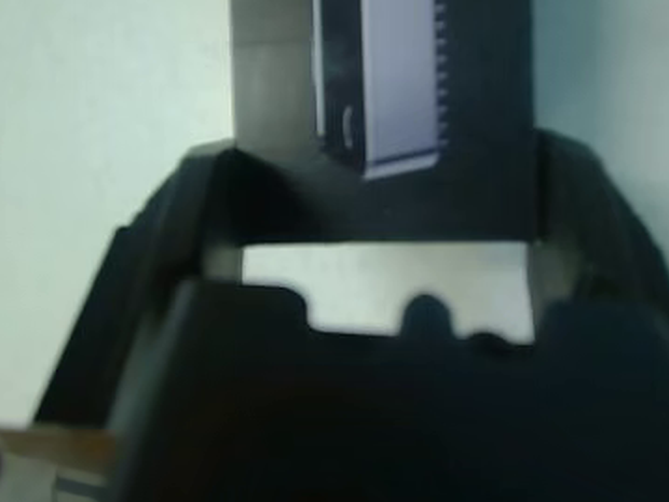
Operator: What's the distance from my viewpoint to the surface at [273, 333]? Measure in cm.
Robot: About 5.6 cm
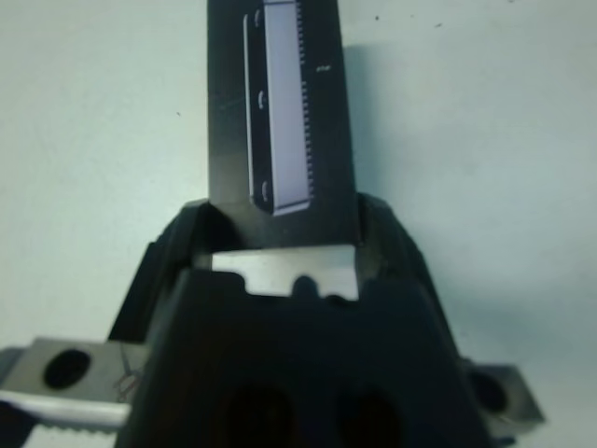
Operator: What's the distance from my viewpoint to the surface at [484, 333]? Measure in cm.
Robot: About 11.7 cm
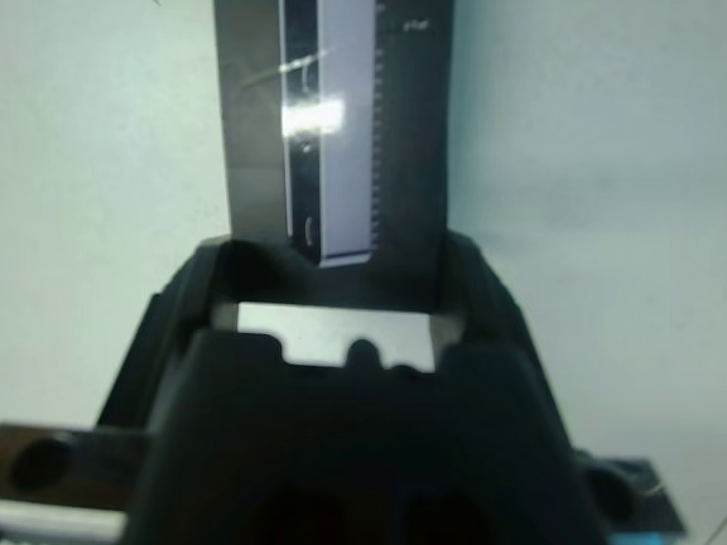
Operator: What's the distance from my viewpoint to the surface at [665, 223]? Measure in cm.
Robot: About 13.3 cm
